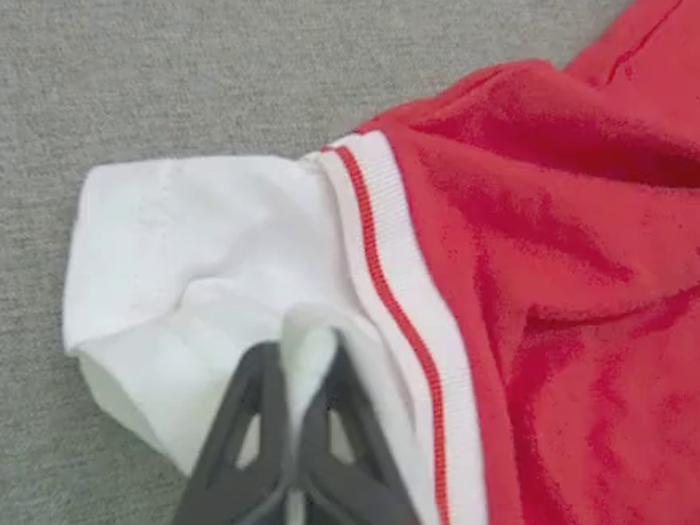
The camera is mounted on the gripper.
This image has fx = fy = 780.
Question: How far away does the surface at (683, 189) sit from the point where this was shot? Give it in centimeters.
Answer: About 21.2 cm.

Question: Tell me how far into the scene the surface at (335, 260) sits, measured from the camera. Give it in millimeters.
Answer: About 168 mm.

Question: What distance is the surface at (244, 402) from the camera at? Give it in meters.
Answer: About 0.088 m.

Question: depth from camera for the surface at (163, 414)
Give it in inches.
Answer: About 5.0 in.

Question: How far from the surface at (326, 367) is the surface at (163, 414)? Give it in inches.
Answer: About 1.9 in.

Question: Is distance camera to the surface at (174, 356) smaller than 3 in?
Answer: No.

